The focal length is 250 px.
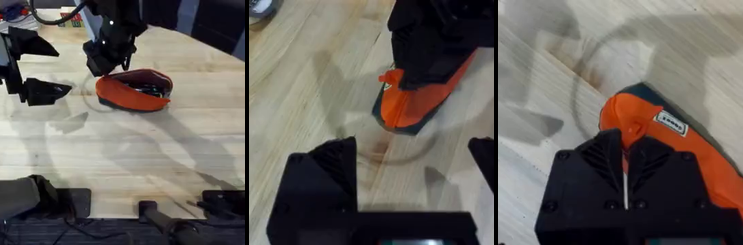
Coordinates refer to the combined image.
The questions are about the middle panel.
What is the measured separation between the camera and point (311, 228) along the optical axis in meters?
0.095

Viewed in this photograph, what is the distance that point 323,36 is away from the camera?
0.439 meters

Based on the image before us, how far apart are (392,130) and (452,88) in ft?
0.344

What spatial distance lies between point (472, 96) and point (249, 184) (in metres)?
0.360

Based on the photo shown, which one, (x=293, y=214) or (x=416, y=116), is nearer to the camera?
(x=293, y=214)

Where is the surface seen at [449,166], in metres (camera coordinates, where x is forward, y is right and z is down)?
(0.358, 0.110, 0.062)

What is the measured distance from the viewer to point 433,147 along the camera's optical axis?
14.46 inches

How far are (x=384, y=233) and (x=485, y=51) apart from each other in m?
0.420

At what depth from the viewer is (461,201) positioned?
34.0 centimetres

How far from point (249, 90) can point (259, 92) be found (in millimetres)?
18

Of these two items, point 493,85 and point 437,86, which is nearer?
point 437,86

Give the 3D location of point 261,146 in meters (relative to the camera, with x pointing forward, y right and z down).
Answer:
(0.362, -0.165, 0.036)

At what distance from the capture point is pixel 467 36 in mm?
178

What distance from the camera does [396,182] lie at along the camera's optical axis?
0.347 meters

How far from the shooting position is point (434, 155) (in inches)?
14.29

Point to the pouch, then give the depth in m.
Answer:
[409,108], 0.319 m

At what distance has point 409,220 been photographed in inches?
3.69

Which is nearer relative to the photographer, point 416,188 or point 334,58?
point 416,188
